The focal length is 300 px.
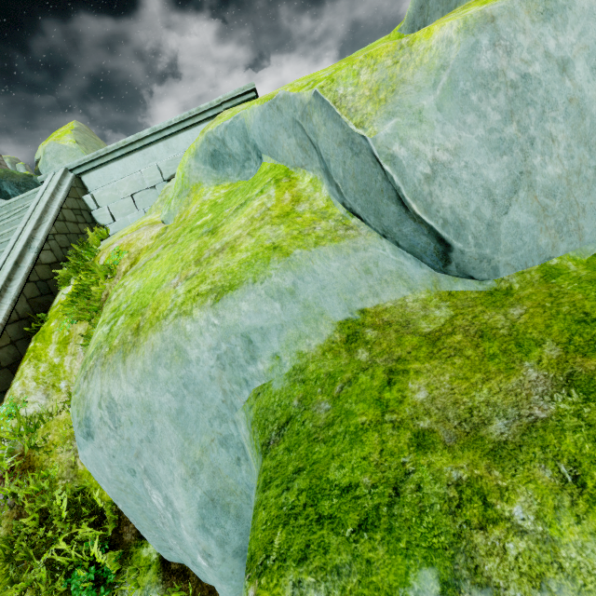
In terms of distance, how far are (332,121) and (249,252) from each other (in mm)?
1243

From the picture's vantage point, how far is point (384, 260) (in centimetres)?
238

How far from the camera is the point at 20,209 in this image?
7.34 metres

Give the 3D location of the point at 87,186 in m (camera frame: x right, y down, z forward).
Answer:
(-5.67, -2.99, 8.02)

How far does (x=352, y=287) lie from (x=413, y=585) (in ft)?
5.58

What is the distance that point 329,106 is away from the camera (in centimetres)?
236

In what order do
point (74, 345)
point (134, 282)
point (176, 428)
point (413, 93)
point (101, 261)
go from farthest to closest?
1. point (101, 261)
2. point (74, 345)
3. point (134, 282)
4. point (176, 428)
5. point (413, 93)

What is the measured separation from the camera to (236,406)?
234 cm

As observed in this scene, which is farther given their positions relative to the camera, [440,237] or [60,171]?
[60,171]

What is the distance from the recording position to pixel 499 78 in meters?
1.86

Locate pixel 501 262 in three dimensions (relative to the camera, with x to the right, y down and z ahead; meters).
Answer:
(1.38, -0.24, 2.03)

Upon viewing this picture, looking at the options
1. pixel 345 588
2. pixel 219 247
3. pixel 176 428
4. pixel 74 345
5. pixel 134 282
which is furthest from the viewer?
pixel 74 345

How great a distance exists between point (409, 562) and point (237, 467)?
62.1 inches

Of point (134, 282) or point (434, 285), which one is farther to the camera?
point (134, 282)

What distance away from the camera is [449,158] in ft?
6.37

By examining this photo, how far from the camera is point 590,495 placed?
118cm

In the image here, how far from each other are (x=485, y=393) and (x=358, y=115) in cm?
198

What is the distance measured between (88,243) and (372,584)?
6.35m

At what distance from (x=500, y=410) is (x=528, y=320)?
0.60m

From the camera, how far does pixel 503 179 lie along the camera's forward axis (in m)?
1.91

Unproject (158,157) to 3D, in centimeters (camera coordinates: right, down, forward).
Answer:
(-366, -368, 783)

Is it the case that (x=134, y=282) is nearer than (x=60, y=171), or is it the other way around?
(x=134, y=282)

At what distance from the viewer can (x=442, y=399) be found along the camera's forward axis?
1.61 meters
